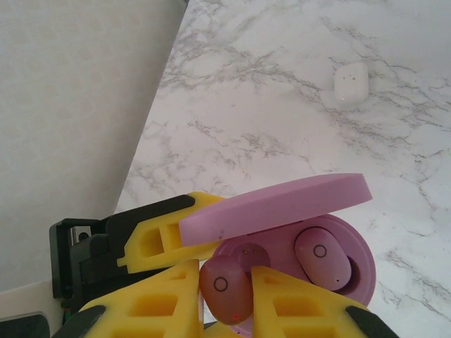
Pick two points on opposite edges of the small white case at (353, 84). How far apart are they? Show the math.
Physical size ≈ 4.6 cm
Edges: (333, 84), (368, 84)
Size in the image = 368 − 333 = 35 px
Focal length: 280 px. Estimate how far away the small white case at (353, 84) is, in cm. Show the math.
Depth = focal length × physical size ÷ size in the image = 280 × 4.6 ÷ 35 = 36.8 cm
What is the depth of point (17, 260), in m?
0.564
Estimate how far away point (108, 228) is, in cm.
11.5
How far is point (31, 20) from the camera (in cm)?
49.6
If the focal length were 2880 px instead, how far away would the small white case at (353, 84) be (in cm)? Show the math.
Depth = focal length × physical size ÷ size in the image = 2880 × 4.6 ÷ 35 = 378.5 cm
